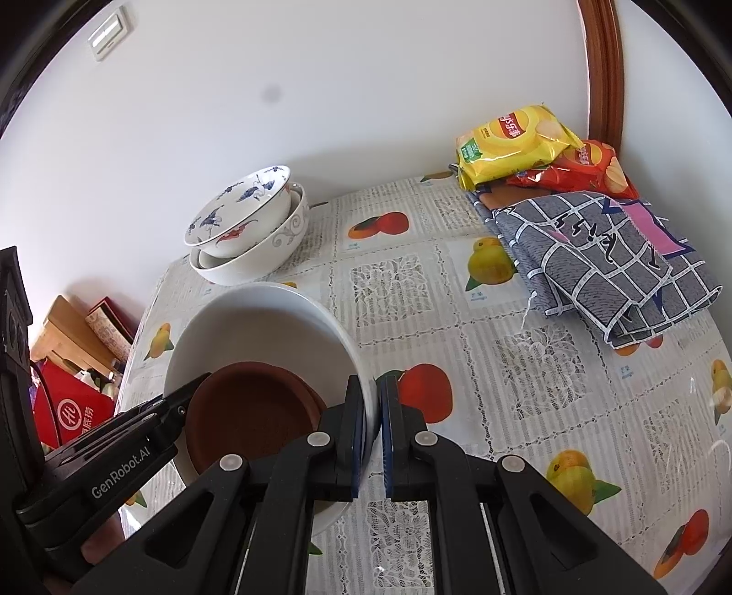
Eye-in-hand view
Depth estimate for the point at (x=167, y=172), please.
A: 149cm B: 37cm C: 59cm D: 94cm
B: 37cm

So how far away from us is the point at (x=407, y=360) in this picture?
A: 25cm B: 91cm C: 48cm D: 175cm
A: 25cm

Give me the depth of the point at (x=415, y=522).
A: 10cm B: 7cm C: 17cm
C: 17cm

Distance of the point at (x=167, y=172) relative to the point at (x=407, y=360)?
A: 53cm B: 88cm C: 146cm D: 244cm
A: 53cm

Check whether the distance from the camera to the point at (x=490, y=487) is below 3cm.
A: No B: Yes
A: No

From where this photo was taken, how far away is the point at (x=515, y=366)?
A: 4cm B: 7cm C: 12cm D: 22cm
D: 22cm

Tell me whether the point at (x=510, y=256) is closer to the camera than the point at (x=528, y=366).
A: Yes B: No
B: No

